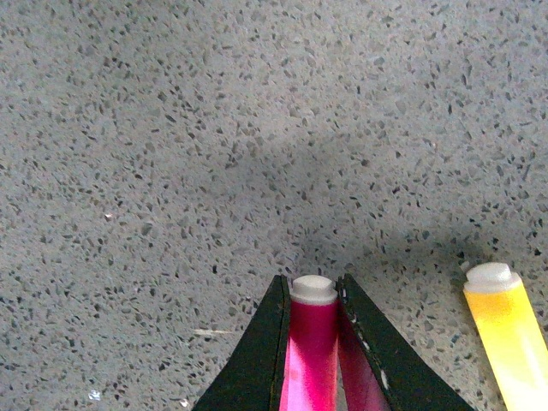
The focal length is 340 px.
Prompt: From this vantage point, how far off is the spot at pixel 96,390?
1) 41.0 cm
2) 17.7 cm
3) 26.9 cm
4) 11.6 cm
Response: 4

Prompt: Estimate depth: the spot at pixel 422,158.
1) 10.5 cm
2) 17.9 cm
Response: 1

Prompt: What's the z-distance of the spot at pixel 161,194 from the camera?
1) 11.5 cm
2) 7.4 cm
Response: 1

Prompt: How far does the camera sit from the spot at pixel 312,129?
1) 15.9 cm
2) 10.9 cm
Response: 2

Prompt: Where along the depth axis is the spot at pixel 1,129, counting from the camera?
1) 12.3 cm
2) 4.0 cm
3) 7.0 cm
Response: 1

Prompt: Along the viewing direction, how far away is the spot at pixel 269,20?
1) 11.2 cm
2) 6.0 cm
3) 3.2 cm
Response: 1

